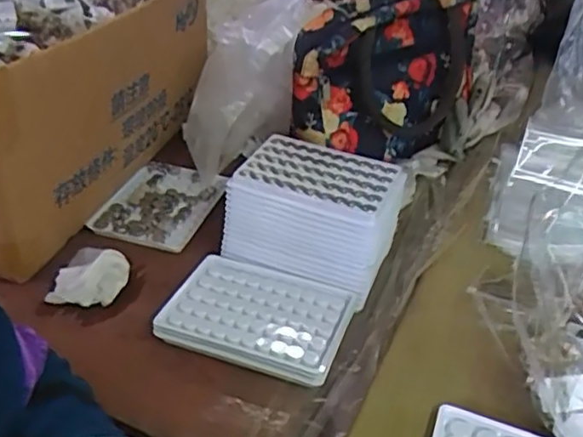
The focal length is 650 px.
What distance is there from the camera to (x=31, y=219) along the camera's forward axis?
0.50m

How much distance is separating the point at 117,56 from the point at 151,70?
0.05 m

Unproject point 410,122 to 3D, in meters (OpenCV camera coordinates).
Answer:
(0.118, -0.095, 0.635)

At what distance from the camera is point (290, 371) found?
1.452 ft

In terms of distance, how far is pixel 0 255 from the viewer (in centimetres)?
49.5

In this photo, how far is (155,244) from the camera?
1.853 ft

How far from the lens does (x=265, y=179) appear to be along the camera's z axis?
520mm

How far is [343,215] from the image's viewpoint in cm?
48.7

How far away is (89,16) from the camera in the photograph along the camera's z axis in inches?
22.76

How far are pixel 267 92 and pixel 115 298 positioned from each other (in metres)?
0.25

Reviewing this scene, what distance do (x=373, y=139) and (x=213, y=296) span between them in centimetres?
24.7

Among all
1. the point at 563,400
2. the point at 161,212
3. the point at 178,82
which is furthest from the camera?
the point at 178,82

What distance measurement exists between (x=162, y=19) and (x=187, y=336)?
1.113ft

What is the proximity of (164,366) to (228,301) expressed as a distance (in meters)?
0.07

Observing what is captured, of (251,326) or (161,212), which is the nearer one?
(251,326)

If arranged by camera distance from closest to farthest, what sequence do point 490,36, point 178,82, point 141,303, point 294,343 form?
point 294,343 → point 141,303 → point 178,82 → point 490,36

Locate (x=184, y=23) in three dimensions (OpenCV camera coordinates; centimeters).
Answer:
(-10.8, -19.7, 65.7)

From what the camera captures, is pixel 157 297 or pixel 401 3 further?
pixel 401 3

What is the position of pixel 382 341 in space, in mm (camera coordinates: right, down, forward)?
(67, 91, 474)

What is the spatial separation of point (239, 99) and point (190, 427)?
0.33 meters

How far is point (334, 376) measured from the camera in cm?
45.9

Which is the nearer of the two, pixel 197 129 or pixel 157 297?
pixel 157 297

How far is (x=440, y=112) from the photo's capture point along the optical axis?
662 millimetres
